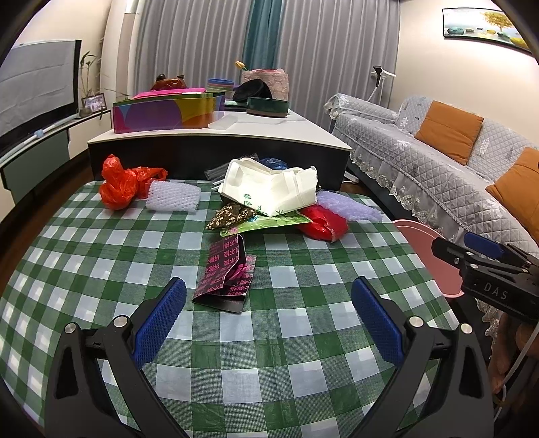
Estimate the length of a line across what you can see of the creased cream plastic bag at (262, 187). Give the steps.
Real size: about 12.8 cm
Opposite edges: (223, 182), (315, 195)
Apparent size = sqrt((315 - 223)^2 + (195 - 182)^2) = 93 px
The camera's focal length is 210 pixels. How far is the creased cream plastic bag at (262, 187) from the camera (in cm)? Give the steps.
Distance = focal length * real size / apparent size = 210 * 12.8 / 93 = 28.9 cm
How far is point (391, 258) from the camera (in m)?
0.276
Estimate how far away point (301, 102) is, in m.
1.941
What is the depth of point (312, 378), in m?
0.138
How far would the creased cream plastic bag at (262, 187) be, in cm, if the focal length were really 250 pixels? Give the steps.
Distance = focal length * real size / apparent size = 250 * 12.8 / 93 = 34.4 cm
